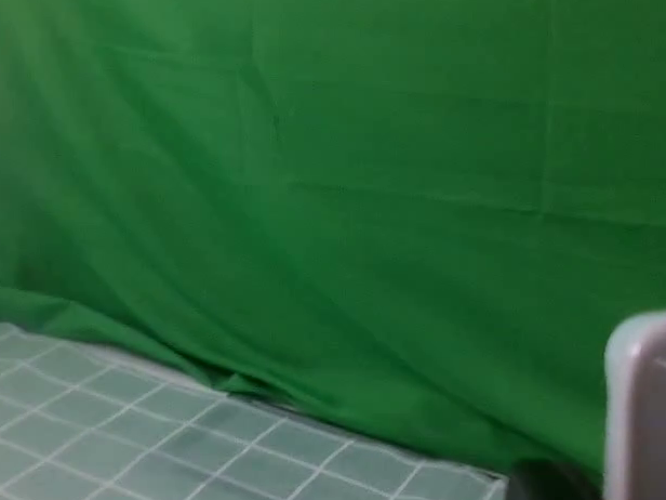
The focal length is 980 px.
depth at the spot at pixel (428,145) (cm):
57
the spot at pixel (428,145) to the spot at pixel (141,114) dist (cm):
21
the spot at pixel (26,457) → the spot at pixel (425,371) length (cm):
25
